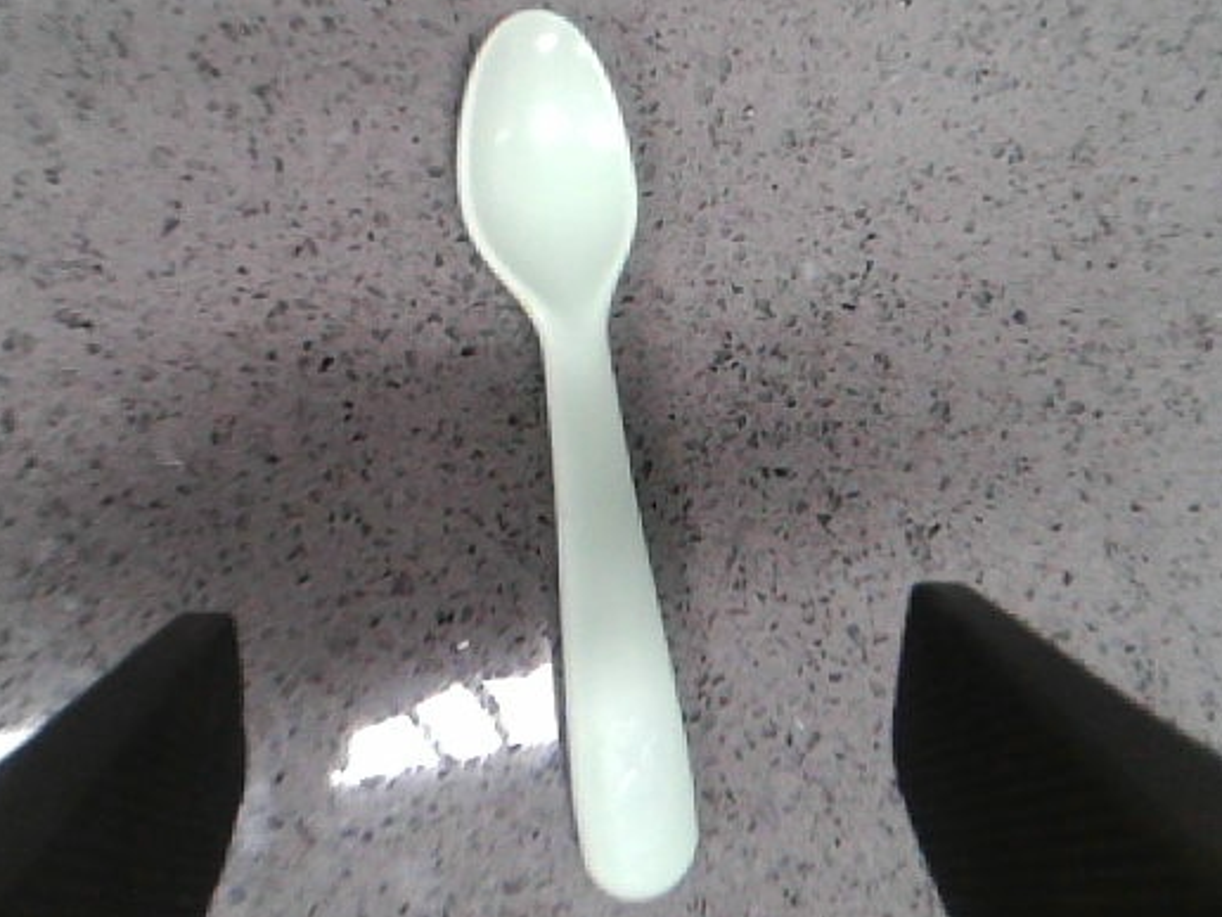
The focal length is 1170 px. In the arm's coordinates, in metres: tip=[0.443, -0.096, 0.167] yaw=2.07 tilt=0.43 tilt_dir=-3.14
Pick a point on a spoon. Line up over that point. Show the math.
Spoon: at (541, 152)
Where the gripper would land: (439, 553)
Gap right in the picture ~ 0.017 m
Gap up in the picture ~ 0.073 m
Picture right, in the arm's axes = (cos(yaw), sin(yaw)) = (cos(2.07), sin(2.07)) = (-0.479, 0.878)
Picture up, in the arm's axes = (-sin(yaw), cos(yaw)) = (-0.878, -0.479)
Move = gap right * picture right + gap up * picture up = 0.017 * (-0.479, 0.878) + 0.073 * (-0.878, -0.479) = (-0.072, -0.020) m
Goal = tip + move = (0.443, -0.096) + (-0.072, -0.020) = (0.371, -0.116) m
Length of the move = sqrt((-0.072)**2 + (-0.020)**2) = 0.075 m
Lined up before the move (within 0.02 m)? 0.075 >= 0.02, so no
